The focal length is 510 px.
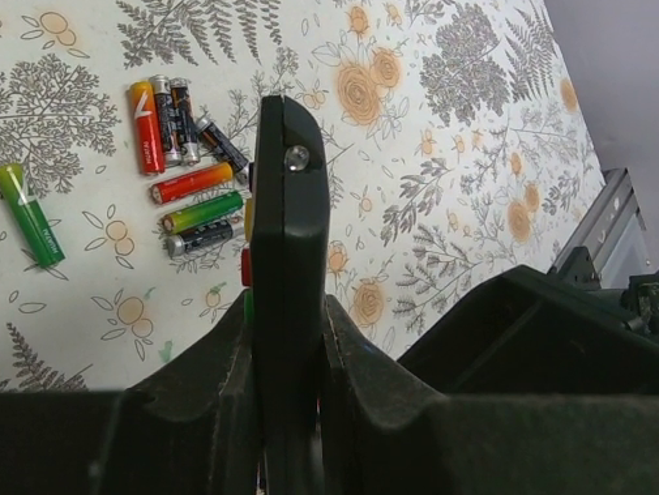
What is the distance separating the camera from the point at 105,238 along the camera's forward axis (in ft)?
0.725

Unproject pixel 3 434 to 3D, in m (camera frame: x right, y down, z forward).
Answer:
(-0.021, 0.012, 0.031)

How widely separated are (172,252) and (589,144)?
0.562 metres

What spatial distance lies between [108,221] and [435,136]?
0.881ft

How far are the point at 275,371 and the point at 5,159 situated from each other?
16.8 centimetres

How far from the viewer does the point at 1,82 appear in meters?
0.199

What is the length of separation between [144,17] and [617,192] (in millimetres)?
624

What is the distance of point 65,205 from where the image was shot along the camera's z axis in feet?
0.693

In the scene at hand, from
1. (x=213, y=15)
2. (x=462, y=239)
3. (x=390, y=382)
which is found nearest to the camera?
(x=390, y=382)

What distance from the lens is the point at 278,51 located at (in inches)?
12.00

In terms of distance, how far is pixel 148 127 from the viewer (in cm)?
23.2

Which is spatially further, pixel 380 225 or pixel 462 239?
pixel 462 239

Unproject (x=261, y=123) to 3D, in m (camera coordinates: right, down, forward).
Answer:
(-0.014, -0.025, 0.101)

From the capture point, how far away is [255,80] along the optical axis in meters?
0.290

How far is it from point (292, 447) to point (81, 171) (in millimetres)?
168

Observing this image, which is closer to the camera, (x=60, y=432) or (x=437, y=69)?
(x=60, y=432)

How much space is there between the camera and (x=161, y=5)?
253mm

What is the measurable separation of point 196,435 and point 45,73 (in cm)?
21.9

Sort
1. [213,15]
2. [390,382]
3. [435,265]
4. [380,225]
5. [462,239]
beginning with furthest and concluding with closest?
1. [462,239]
2. [435,265]
3. [380,225]
4. [213,15]
5. [390,382]

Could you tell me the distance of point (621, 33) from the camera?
0.604 meters

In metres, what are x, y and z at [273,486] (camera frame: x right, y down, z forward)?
(-0.012, 0.051, 0.109)

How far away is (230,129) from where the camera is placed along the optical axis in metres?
0.274

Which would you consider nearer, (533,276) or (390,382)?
(390,382)
